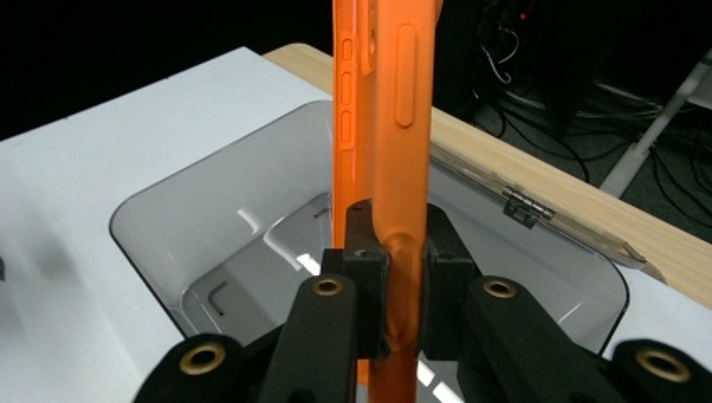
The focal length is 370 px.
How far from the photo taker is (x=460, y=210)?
33.2cm

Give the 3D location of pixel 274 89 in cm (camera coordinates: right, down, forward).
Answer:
(-10.5, -14.4, 47.0)

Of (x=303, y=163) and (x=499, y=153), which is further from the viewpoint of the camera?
(x=499, y=153)

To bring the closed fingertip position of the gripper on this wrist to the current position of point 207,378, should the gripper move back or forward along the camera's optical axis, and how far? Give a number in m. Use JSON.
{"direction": "back", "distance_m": 0.060}

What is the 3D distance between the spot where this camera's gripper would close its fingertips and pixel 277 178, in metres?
0.199

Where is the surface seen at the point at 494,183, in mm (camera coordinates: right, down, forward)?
(85, -11, 223)

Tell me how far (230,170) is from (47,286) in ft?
0.589

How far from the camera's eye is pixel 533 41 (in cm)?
169.5

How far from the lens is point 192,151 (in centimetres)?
39.0

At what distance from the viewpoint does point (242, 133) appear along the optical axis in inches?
16.18

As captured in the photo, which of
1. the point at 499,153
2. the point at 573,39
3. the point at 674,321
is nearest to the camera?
the point at 674,321

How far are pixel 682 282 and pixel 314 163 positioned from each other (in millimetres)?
328

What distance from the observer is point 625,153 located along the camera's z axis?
1.404 m

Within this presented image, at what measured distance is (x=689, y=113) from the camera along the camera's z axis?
5.459 ft

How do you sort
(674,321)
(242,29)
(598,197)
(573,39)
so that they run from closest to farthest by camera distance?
(674,321) → (598,197) → (242,29) → (573,39)

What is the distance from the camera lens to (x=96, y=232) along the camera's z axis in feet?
1.047

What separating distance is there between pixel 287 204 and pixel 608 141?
1716 millimetres

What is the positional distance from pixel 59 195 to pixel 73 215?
37 mm

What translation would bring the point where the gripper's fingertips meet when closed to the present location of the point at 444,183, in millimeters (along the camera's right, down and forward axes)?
(75, -23, 235)

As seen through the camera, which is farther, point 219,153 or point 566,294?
point 566,294

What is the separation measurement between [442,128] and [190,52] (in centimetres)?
61.8

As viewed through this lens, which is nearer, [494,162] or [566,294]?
[566,294]

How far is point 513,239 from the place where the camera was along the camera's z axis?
311 millimetres

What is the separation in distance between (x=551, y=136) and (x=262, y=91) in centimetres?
149.7

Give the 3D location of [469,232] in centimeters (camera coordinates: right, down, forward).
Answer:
(9.8, 2.7, 31.5)

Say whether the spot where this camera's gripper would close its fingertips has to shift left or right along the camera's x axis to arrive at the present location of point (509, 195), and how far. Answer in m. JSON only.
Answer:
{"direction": "right", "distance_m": 0.080}

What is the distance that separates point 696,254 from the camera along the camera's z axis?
32.7 centimetres
